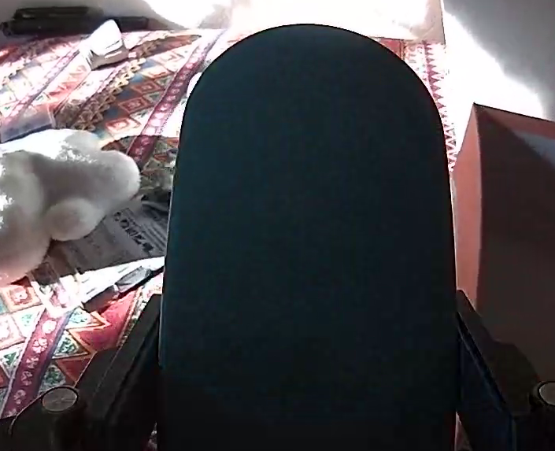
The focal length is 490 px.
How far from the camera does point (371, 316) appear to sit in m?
0.10

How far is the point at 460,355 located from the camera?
98 mm

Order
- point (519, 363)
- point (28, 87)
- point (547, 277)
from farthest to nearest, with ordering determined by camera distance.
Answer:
point (28, 87) → point (547, 277) → point (519, 363)

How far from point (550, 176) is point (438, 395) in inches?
12.08

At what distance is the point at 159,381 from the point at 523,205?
35.2 cm

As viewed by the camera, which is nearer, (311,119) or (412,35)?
(311,119)

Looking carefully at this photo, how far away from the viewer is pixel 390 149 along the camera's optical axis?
0.10m

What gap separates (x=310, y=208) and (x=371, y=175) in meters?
0.01

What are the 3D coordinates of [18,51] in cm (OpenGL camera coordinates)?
(-46.0, 29.2, -72.4)

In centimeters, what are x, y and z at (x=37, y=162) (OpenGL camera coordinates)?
(-21.0, 5.0, -38.4)

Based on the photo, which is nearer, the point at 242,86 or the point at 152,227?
the point at 242,86

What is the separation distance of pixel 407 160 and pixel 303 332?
43 mm

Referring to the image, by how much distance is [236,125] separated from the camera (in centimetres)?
10.3

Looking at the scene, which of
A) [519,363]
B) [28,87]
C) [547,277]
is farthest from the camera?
[28,87]

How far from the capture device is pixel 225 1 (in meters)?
0.75

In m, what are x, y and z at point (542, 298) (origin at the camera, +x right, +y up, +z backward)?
(0.207, -0.062, -0.340)

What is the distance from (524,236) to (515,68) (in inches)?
7.78

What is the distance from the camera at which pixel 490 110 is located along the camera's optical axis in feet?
1.03

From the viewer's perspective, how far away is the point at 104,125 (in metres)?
0.54

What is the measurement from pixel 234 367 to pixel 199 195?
0.118 ft

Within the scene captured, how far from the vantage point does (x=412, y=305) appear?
0.314 feet

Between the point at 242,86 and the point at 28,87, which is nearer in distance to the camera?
the point at 242,86

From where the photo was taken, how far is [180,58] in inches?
25.28
